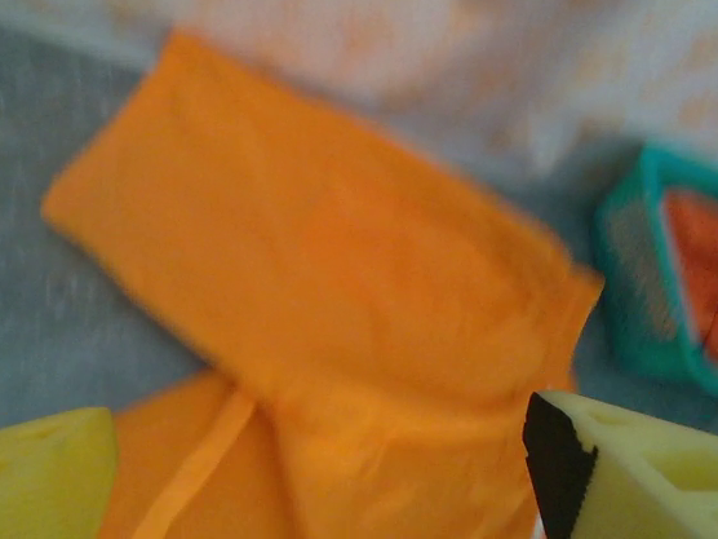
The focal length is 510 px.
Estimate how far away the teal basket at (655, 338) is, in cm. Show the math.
Actual span ≈ 24.6 cm
Edges: (662, 150), (662, 378)
Apparent span = 378 - 150 = 228 px
Distance = focal length · actual span / apparent span = 510 · 24.6 / 228 = 55.0 cm
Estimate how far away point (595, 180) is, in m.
0.64
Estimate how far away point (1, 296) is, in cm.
36.1
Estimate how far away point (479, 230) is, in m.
0.52
